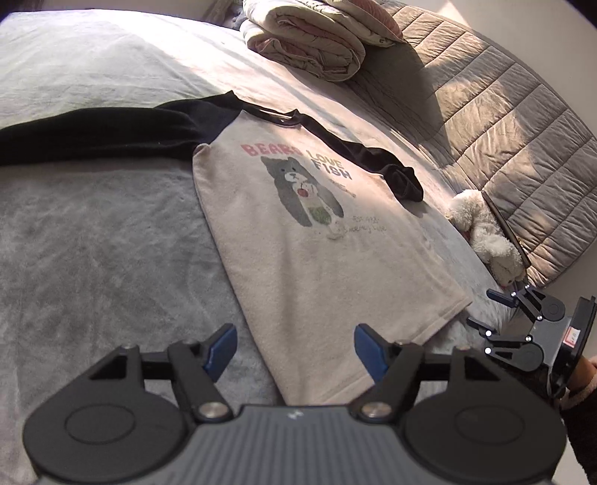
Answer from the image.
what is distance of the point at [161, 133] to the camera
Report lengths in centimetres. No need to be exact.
roughly 26 cm
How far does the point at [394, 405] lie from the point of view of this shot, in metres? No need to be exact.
roughly 0.06 m
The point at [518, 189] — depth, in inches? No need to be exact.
roughly 26 in
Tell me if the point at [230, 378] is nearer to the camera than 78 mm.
no
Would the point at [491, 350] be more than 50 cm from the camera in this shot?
no
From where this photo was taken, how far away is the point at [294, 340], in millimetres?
roughly 207 mm
